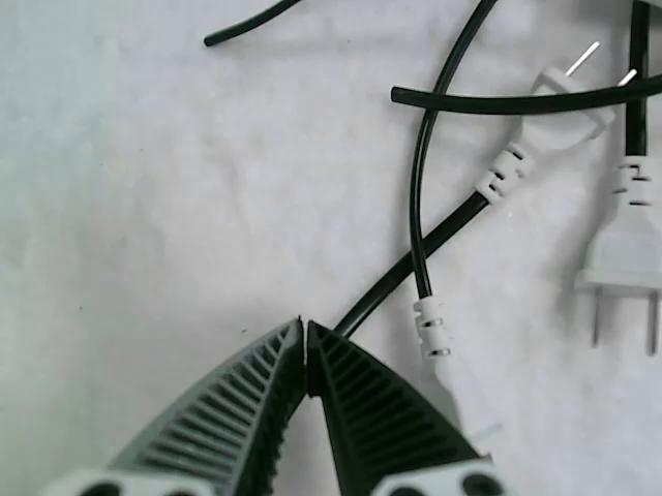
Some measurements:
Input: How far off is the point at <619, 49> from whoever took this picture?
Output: 0.15 m
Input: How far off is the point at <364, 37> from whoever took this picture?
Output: 0.17 m
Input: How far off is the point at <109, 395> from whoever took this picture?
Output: 0.18 m
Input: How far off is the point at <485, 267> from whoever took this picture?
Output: 0.15 m
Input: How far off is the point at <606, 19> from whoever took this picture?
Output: 0.16 m
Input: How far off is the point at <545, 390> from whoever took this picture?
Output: 0.15 m
